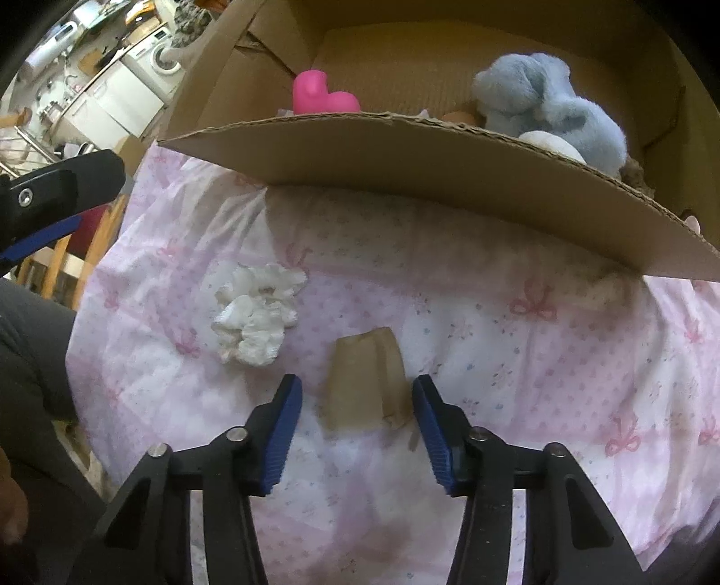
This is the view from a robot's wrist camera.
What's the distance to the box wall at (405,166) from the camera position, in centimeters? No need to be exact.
I'd estimate 10 centimeters.

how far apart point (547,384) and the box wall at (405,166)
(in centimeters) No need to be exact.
Looks like 11 centimeters.

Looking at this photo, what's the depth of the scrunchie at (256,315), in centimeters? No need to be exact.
It's about 11 centimeters away.

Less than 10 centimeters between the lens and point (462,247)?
No.

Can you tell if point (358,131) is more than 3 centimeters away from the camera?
Yes.

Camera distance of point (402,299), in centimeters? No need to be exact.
I'd estimate 13 centimeters.

